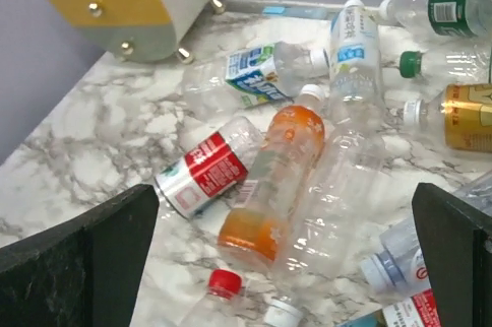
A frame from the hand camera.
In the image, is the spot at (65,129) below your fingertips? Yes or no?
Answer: no
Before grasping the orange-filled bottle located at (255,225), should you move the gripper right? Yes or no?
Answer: no
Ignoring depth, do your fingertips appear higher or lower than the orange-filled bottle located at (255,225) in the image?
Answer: higher
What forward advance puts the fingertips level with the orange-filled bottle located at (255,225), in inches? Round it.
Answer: 5 in
